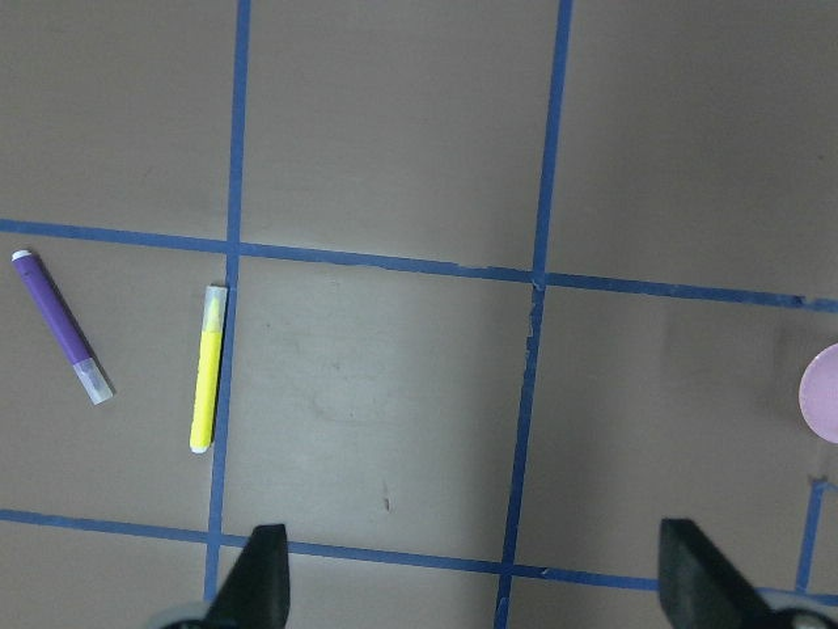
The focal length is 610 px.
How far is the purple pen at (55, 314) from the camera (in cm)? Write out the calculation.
Physical span ≈ 13.2 cm
Opposite edges: (19, 250), (103, 399)
Span in pixels = sqrt((103 - 19)^2 + (399 - 250)^2) = 171 px
Depth = focal length * physical span / span in pixels = 610 * 13.2 / 171 = 47.1 cm
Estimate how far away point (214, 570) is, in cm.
50.0
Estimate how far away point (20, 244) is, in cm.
47.6
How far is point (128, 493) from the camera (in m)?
0.49
